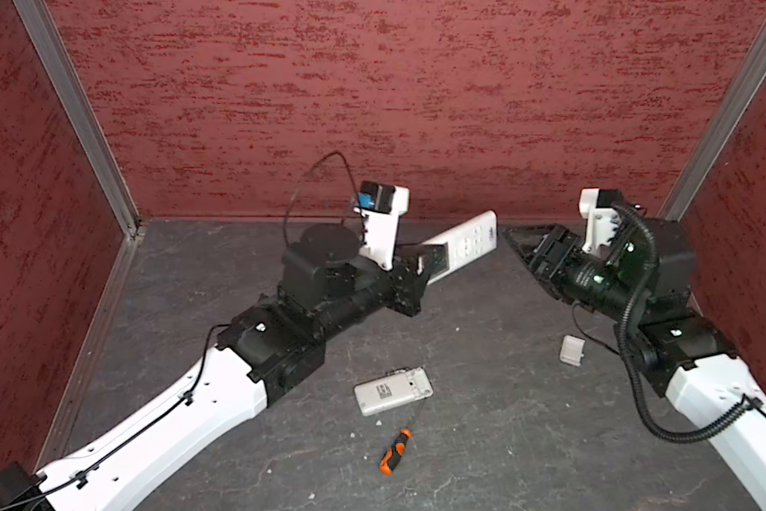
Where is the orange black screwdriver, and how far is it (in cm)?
(396, 450), 88.7 cm
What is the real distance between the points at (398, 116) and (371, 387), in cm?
50.4
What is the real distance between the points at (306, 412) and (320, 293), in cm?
47.6
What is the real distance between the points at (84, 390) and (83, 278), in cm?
22.8
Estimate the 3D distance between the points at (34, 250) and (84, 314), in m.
0.216
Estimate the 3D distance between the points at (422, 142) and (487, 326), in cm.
38.0
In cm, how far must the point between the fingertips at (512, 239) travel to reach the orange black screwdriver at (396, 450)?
38.3
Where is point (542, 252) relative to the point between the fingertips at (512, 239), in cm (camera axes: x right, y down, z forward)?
1.4, 2.0, -8.6
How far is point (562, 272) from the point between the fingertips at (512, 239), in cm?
10.3
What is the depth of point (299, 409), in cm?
95.4
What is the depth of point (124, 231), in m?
1.261
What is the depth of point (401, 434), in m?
0.917
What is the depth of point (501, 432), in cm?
93.1
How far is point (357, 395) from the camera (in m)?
0.962
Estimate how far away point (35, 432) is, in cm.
93.1
